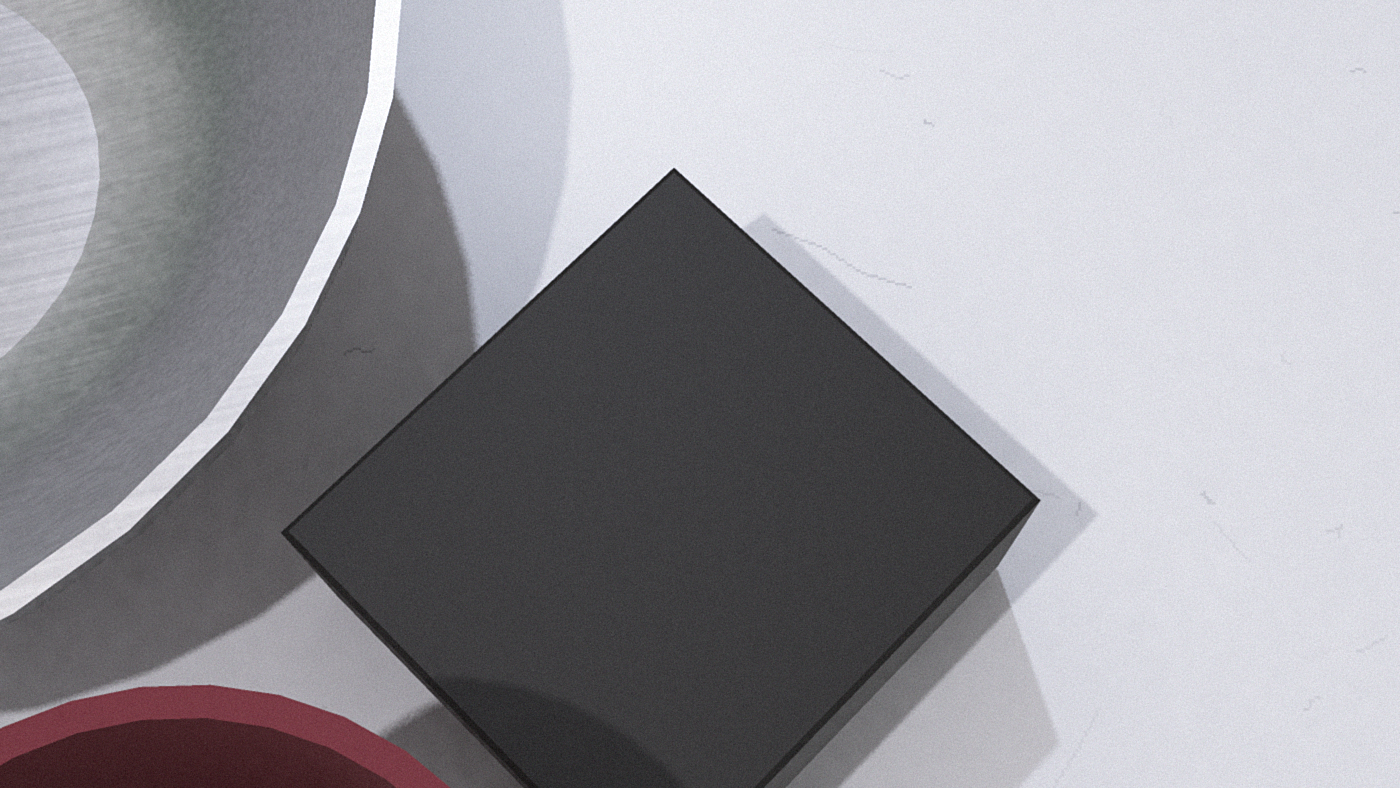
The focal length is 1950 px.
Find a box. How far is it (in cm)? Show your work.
Position in the image: (664, 518)
Opposite edges: (465, 726), (862, 339)
Apparent size = √((862 − 465)² + (726 − 339)²) = 554 px
Actual size ≈ 6.7 cm
Depth = focal length × actual size ÷ apparent size = 1950 × 6.7 ÷ 554 = 23.6 cm
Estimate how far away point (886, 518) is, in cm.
23.3
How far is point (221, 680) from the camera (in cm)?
26.6
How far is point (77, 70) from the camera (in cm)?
28.9
